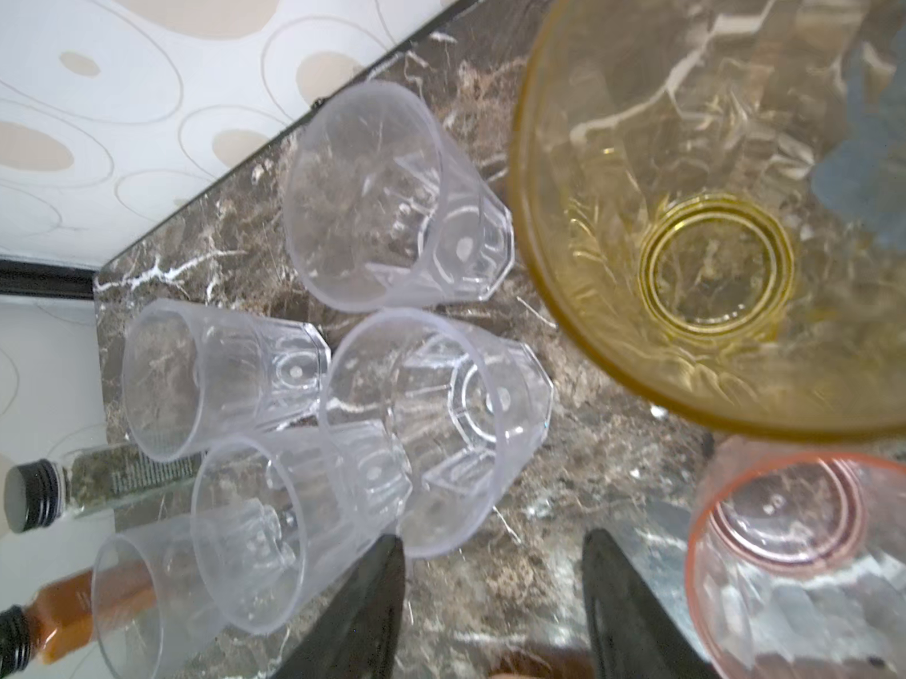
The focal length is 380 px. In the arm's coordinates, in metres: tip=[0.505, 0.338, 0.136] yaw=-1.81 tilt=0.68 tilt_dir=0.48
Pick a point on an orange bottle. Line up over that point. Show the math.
Orange bottle: pixel (44, 630)
Spot straight below the gripper: (596, 443)
Offset right in the image ≈ -0.388 m
Offset up in the image ≈ -0.151 m
Image right, in the arm's axes = (cos(yaw), sin(yaw)) = (cos(-1.81), sin(-1.81)) = (-0.237, -0.972)
Image up, in the arm's axes = (-sin(yaw), cos(yaw)) = (0.972, -0.237)
Move = offset right * image right + offset up * image up = -0.388 * (-0.237, -0.972) + (-0.151) * (0.972, -0.237) = (-0.055, 0.413) m
New position = tip + move = (0.505, 0.338) + (-0.055, 0.413) = (0.450, 0.751) m
Length of the move = sqrt((-0.055)^2 + 0.413^2) = 0.417 m
Lined up to begin with (within 0.02 m)? 0.417 >= 0.02, so no
